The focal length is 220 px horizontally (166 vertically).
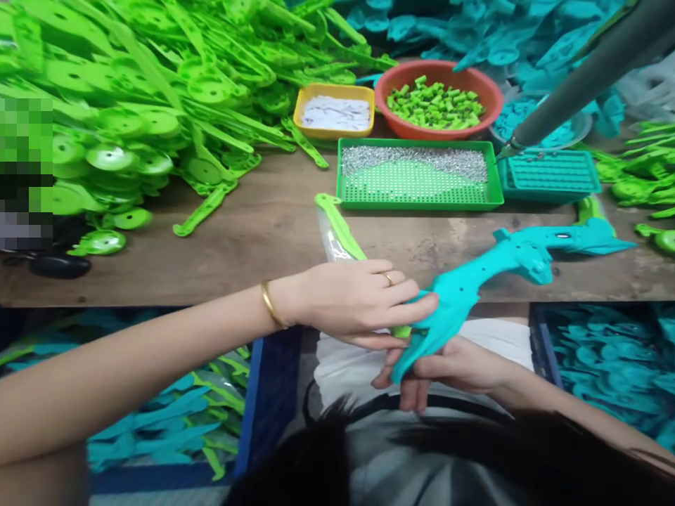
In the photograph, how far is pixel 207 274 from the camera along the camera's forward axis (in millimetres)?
353

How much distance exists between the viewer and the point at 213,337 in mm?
185

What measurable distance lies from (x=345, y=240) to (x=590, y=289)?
37.6 centimetres

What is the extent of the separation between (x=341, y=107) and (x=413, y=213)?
26.0 centimetres

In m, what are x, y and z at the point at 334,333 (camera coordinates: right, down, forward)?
(-0.001, 0.087, 0.187)

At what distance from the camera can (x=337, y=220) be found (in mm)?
225

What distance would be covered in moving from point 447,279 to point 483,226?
7.03 inches

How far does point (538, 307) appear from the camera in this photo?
1.348ft

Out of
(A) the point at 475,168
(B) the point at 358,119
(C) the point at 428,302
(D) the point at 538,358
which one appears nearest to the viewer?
(C) the point at 428,302

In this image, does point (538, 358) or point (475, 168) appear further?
point (538, 358)

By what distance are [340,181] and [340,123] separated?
0.127 meters

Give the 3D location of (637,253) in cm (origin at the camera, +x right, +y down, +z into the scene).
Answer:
(47.2, 0.2, 27.0)

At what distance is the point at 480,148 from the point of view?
32.8cm

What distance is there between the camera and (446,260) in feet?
1.003

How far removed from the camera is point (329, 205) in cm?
23.1

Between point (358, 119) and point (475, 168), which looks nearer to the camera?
point (475, 168)

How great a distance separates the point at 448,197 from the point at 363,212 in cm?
13.9

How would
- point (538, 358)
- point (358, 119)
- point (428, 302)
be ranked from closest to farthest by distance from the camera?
point (428, 302)
point (358, 119)
point (538, 358)

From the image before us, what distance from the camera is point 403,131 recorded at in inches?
13.28

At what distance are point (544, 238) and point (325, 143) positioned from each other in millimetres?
381

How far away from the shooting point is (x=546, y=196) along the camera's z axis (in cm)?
27.3

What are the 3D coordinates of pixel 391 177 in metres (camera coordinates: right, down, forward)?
(0.088, -0.162, 0.346)
